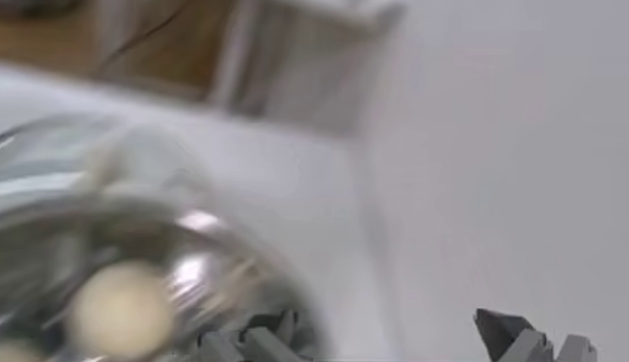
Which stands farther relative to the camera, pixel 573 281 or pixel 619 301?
pixel 573 281

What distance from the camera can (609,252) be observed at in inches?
13.77

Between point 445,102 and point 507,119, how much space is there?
0.459 ft

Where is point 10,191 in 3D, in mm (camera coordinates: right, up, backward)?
(-358, -14, -603)

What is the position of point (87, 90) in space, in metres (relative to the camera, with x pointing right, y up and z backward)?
(-0.335, 0.134, -0.754)

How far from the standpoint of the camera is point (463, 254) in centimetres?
54.2

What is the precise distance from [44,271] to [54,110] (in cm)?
38.1

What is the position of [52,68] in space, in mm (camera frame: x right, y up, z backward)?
(-815, 350, -1601)

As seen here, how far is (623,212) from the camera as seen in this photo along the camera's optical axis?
34.3cm

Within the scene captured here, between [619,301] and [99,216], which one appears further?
[99,216]

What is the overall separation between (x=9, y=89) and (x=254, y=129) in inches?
13.44

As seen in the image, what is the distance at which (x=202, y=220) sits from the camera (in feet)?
1.363

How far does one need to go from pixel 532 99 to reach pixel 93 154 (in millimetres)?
500

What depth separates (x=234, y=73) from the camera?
1.405 m

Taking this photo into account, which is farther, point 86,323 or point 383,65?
point 383,65

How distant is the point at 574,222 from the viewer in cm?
39.2

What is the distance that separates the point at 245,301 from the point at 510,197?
0.946 ft

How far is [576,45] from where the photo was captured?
0.427m

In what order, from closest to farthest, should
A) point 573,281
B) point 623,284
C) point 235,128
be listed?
point 623,284 → point 573,281 → point 235,128

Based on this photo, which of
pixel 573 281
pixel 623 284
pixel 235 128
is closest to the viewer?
pixel 623 284

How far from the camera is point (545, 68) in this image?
464 millimetres

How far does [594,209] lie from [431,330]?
27.4cm

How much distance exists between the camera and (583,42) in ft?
1.374
